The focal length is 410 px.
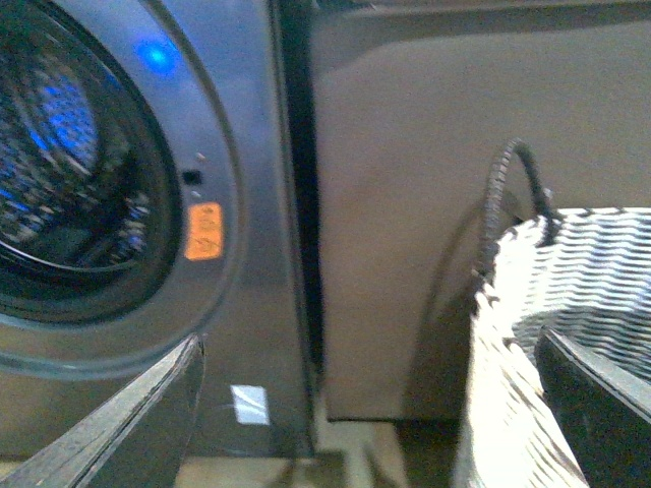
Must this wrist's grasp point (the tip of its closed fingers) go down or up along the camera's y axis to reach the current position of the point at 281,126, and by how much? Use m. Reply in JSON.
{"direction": "up", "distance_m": 0.129}

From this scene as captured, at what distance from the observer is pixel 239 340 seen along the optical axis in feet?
1.534

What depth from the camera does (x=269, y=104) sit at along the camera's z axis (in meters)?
0.334

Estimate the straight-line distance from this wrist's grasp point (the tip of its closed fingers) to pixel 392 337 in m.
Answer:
0.397

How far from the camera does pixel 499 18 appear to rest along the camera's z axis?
0.310 meters

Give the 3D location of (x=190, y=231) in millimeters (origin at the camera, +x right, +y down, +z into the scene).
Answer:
(-134, -18, 401)

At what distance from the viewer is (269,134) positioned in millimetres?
347

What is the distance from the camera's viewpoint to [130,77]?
332 mm

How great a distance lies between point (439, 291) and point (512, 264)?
0.354 ft

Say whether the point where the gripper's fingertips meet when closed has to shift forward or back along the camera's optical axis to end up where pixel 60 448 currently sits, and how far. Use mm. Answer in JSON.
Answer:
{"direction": "back", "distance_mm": 37}

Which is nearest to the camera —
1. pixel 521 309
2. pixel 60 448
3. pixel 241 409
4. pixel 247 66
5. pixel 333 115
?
pixel 60 448

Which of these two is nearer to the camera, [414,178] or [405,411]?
[414,178]

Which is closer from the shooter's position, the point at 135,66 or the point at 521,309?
the point at 135,66

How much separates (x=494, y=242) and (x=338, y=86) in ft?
0.612

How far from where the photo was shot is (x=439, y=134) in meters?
0.357

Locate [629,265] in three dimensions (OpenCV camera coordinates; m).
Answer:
(0.304, 0.017, 0.403)

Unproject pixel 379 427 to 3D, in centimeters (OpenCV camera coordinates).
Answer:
(8.1, 27.1, 61.2)

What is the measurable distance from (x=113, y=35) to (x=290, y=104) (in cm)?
14.9

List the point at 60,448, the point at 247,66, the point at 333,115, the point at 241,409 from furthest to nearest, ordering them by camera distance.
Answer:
the point at 241,409 > the point at 333,115 > the point at 247,66 > the point at 60,448

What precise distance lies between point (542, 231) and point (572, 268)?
0.079 metres

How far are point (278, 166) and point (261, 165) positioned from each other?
0.015 meters

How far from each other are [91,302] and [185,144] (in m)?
0.240

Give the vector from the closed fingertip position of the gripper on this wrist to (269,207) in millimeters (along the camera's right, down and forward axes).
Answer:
(-62, -61, 281)

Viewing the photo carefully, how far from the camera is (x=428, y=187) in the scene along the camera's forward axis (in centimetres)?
38.3

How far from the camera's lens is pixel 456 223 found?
15.73 inches

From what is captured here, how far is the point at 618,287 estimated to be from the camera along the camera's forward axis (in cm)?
41.7
